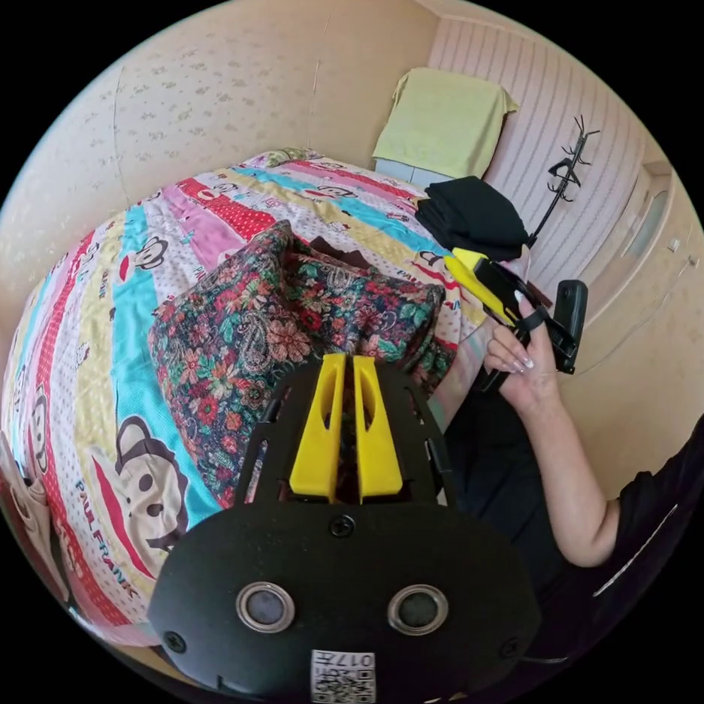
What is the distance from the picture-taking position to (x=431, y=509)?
0.152ft

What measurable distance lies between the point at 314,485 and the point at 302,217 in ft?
2.033

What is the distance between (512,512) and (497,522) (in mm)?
29

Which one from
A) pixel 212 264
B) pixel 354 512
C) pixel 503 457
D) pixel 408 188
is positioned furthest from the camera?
pixel 408 188

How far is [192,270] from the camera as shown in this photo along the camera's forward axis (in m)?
0.370

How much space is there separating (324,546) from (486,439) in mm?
376

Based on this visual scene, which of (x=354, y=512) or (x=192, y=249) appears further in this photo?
(x=192, y=249)

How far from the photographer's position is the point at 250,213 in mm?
495

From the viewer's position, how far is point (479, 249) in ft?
1.713

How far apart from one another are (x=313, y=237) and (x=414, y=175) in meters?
1.915

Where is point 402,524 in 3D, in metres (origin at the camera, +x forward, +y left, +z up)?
(0.044, -0.013, -0.045)

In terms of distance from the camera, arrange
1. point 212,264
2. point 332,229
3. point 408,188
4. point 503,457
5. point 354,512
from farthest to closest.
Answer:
1. point 408,188
2. point 332,229
3. point 212,264
4. point 503,457
5. point 354,512

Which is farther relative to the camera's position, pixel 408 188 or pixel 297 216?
pixel 408 188

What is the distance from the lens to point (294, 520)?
44mm

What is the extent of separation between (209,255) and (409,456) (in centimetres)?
55.3

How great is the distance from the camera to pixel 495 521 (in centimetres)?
22.2

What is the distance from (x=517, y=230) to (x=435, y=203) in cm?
27.7

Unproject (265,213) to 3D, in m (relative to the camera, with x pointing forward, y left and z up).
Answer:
(0.502, 0.242, 0.393)

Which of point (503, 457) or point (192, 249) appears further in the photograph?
point (192, 249)

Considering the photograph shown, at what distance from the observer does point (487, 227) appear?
48.7 cm

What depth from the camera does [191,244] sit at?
41.3 centimetres

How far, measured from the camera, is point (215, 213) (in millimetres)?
522

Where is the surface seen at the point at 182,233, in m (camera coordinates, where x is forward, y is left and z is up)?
(0.447, 0.491, 0.354)
